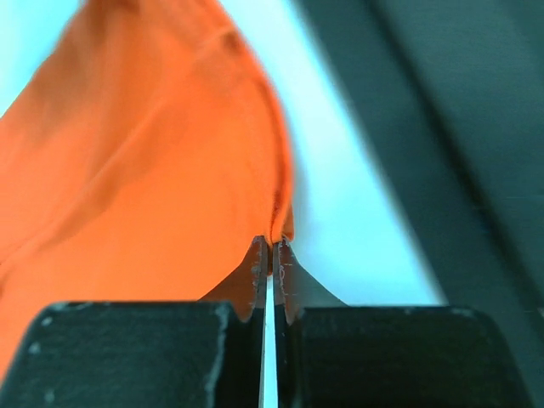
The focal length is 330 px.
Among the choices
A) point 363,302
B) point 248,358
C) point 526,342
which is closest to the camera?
point 248,358

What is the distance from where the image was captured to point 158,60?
0.191 m

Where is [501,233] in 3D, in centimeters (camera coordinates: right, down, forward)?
(8.5, 1.1, 12.4)

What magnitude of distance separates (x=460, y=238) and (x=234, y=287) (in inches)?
3.74

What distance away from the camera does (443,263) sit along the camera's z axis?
135 millimetres

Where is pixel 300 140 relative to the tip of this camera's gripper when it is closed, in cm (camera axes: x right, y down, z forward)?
(1.4, -4.7, 0.8)

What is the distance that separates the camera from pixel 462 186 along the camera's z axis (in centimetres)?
12.9

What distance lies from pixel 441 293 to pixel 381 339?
0.402 ft

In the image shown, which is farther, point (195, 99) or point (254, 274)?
point (195, 99)

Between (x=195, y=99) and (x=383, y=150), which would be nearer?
(x=383, y=150)

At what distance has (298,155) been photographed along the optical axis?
158mm

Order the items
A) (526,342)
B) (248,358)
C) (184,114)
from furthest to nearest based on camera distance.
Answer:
1. (184,114)
2. (526,342)
3. (248,358)

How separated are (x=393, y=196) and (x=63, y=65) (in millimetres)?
233

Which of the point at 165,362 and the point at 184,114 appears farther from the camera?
the point at 184,114

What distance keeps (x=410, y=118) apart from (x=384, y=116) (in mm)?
11

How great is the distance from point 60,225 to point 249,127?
163 millimetres

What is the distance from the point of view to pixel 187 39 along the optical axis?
0.586 ft

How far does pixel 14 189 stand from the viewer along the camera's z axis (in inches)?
10.33

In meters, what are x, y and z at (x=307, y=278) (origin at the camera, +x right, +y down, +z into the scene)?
(0.009, 0.022, 0.097)

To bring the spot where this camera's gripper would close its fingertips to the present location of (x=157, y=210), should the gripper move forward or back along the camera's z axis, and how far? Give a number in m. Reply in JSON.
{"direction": "forward", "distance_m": 0.047}

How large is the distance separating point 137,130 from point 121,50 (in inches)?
2.10

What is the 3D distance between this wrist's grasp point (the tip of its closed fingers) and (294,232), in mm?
19

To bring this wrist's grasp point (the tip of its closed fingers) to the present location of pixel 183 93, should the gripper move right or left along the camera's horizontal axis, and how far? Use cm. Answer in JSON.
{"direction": "left", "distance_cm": 4.8}

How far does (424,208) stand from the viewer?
0.136 m

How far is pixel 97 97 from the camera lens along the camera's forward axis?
21.5cm

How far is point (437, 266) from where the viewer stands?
13.7cm

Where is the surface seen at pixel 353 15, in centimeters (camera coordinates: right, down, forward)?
(3.4, -8.1, 14.3)
